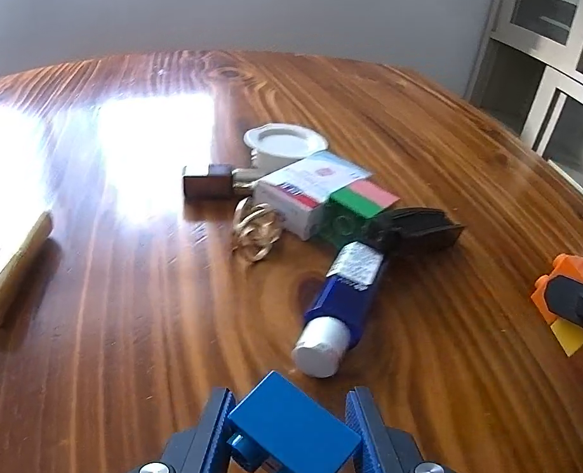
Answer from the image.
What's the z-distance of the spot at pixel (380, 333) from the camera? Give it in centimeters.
Estimated at 19.9 centimetres.
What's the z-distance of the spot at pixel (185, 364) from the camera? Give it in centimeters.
Estimated at 16.8 centimetres.
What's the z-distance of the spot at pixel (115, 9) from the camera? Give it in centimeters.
Estimated at 97.9 centimetres.
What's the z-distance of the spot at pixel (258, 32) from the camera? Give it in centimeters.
Estimated at 116.0 centimetres.
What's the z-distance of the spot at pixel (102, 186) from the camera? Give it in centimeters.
Estimated at 27.6 centimetres.
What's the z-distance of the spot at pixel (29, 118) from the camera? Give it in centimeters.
Estimated at 38.6 centimetres.
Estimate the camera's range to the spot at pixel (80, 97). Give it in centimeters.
The camera is 43.9 centimetres from the spot at pixel (80, 97).
